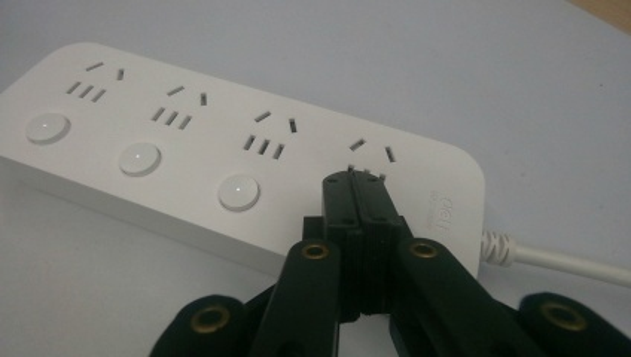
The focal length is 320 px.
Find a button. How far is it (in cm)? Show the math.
Pixel: (240, 191)
Opposite edges: (219, 192), (259, 192)
Size in the image = 259 - 219 = 40 px
Real size: about 1.4 cm
Distance = focal length * real size / size in the image = 320 * 1.4 / 40 = 11.2 cm
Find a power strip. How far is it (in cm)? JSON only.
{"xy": [191, 153], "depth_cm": 12.6}
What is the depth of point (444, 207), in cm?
11.8
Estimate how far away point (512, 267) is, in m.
0.140
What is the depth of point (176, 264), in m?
0.135
